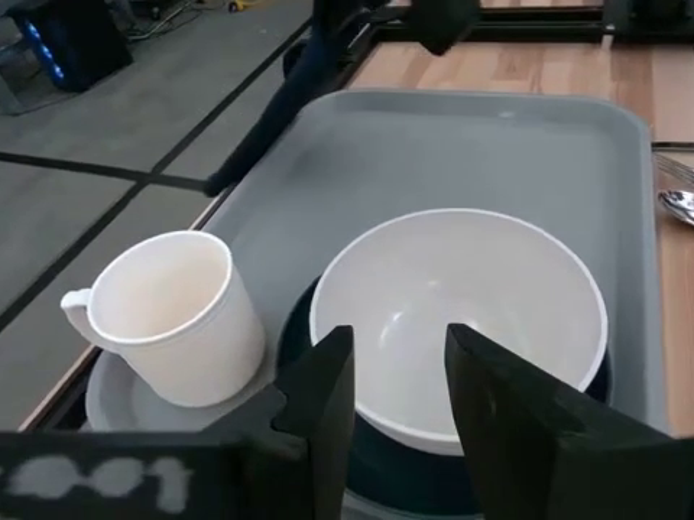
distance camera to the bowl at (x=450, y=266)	30.4 centimetres
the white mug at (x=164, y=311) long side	11.4 centimetres
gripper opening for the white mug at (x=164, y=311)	7.6 centimetres
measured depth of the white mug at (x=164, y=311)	31.1 centimetres
